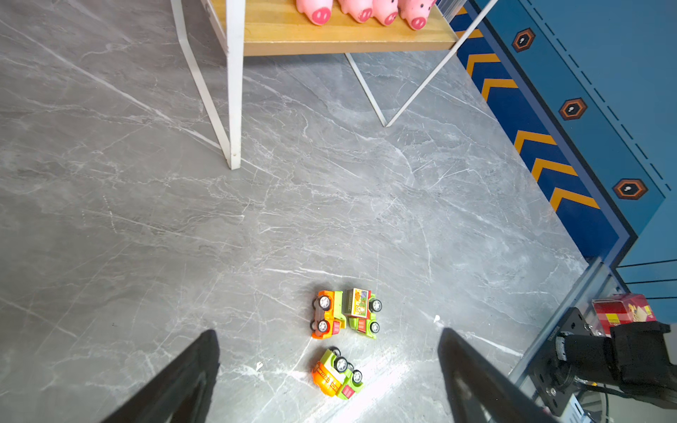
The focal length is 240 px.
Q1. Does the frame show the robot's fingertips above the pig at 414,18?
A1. No.

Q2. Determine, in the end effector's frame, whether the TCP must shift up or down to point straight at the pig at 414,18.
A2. It's up in the gripper's frame.

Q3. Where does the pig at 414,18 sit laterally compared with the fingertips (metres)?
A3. 0.090 metres right, roughly.

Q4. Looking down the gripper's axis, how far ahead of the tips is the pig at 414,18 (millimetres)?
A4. The pig at 414,18: 251 millimetres.

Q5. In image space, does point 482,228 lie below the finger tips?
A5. No.

